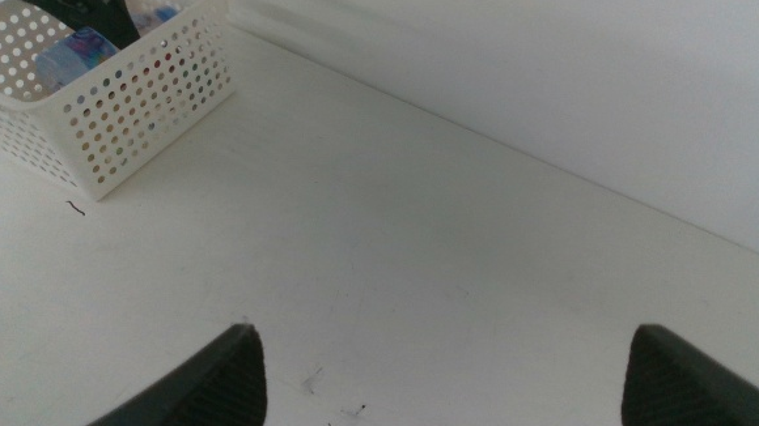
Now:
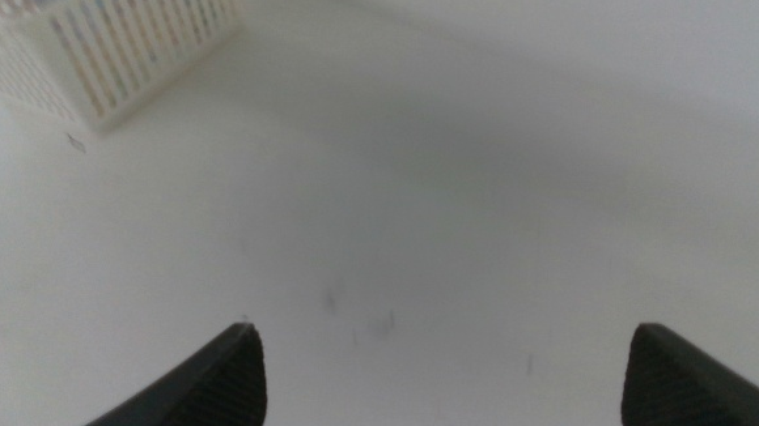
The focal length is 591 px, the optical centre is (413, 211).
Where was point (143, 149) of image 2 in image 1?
[139, 219]
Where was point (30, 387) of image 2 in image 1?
out of view
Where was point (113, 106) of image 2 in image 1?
[112, 172]
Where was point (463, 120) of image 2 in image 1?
[434, 210]
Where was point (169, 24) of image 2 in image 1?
[168, 94]
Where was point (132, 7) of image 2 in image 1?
[137, 84]
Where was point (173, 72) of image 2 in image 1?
[169, 140]
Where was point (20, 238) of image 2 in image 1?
[23, 303]
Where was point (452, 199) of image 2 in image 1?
[419, 287]
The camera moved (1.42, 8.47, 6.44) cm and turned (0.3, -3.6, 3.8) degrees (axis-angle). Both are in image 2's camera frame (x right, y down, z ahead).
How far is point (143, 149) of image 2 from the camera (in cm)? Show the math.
Same point in image 1: (139, 219)
Lens distortion: small
With the camera's turn undone = (139, 219) rotated by (-0.3, 3.6, -3.8) degrees = (184, 238)
Shift in y = 238 - 149 = 89 px
Pixels from centre = 238 - 211 = 27 px
Depth = (focal length * move down - pixels from centre * move ahead) / shift = (591 * 8.47 - 27 * 6.44) / 89 = (5005.77 - 173.88) / 89 = 4831.89 / 89 = 54.3 cm
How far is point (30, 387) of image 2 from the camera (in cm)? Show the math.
Same point in image 1: out of view, so can't triangulate
Depth by eye ~ 40.3 cm
